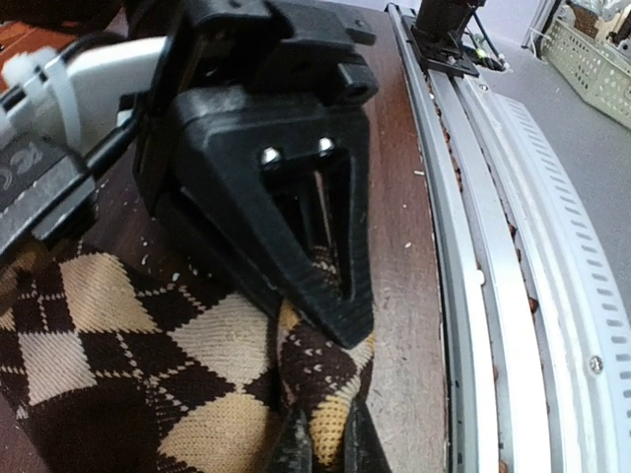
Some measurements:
The socks @ (197, 355) is positioned to the gripper's left.
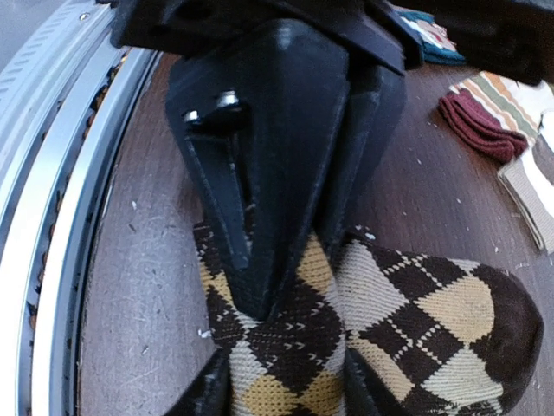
The ribbed metal rail @ (52, 217) is positioned to the gripper's left.
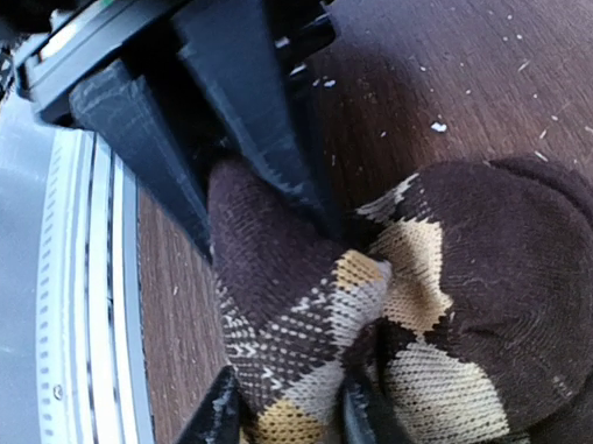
The socks @ (467, 290) is positioned to the gripper's right.
